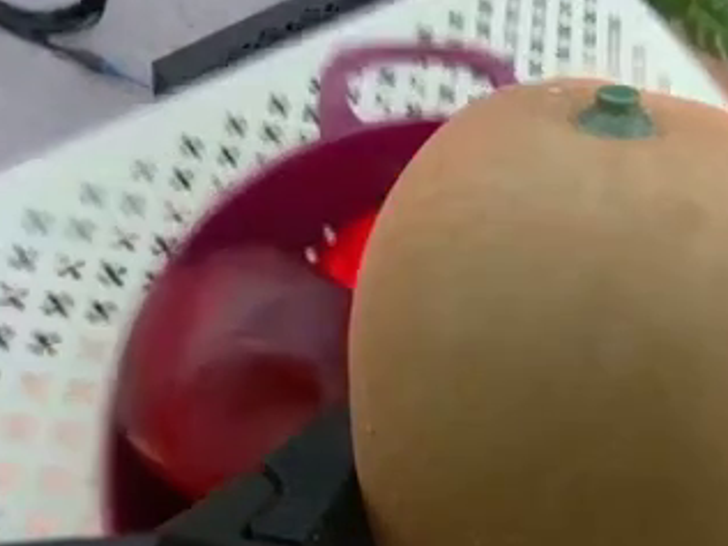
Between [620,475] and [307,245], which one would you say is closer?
[620,475]

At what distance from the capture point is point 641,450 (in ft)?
0.198

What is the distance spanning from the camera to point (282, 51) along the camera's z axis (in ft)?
0.864

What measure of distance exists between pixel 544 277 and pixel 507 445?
15mm

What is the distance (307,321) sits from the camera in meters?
0.131

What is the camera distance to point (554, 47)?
28.9 centimetres

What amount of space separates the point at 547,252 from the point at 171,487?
96mm

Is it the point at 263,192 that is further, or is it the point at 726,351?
the point at 263,192

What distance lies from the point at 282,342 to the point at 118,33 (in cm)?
142.1

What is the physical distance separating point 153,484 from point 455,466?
89mm

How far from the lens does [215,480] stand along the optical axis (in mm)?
128

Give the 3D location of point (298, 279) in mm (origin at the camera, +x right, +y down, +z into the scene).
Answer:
(-11, 1, 135)

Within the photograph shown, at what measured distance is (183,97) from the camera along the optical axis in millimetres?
249

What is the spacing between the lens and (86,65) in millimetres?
1379

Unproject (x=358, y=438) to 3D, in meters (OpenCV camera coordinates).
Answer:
(0.000, 0.016, 0.075)

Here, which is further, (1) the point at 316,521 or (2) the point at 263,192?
(2) the point at 263,192

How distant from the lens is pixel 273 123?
0.252 m
